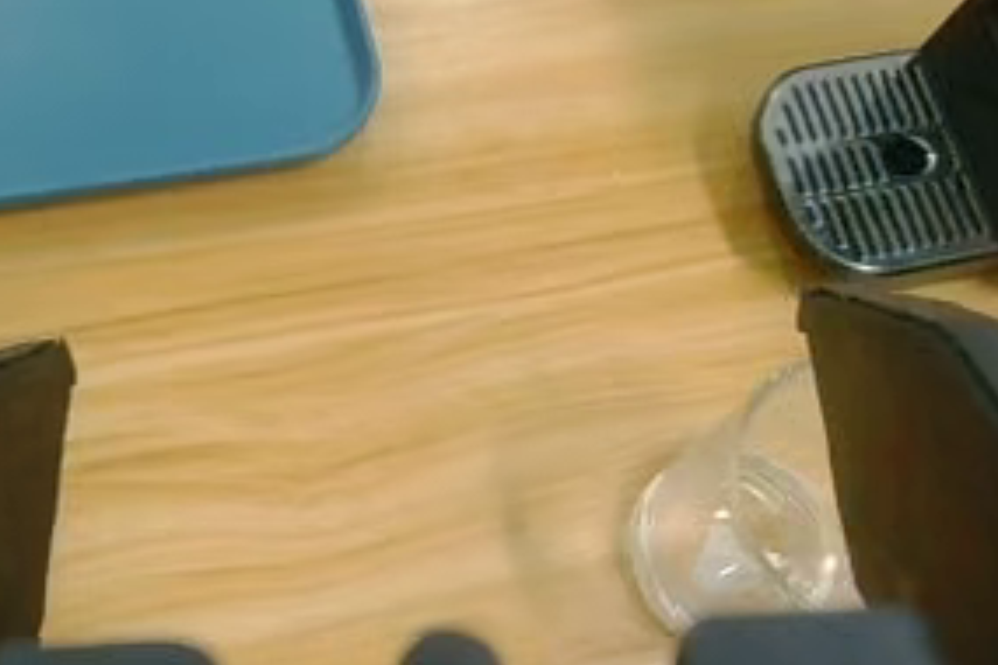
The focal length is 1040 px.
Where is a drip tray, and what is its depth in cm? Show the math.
Location: (852, 131)
Endpoints: (819, 67), (910, 271)
Size in pixels = sqrt((910 - 819)^2 + (271 - 67)^2) = 223 px
Actual size ≈ 8.1 cm
Depth = focal length * actual size / size in pixels = 1040 * 8.1 / 223 = 37.8 cm
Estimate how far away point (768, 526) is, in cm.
34.3
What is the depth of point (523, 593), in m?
0.32
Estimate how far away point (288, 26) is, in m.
0.37
